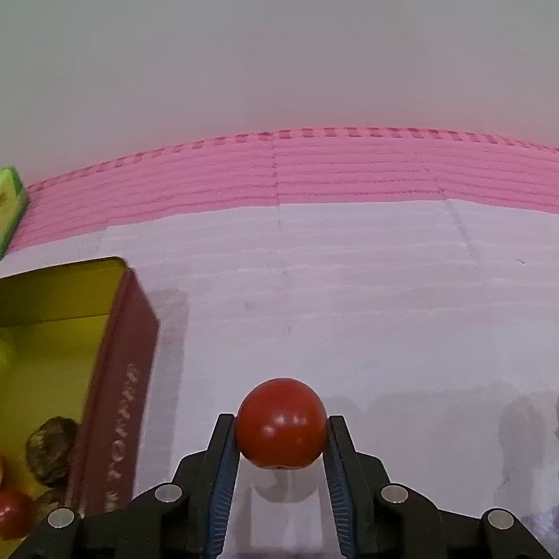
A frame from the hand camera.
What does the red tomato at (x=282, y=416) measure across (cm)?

2.8 cm.

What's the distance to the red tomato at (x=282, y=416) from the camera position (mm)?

103 mm.

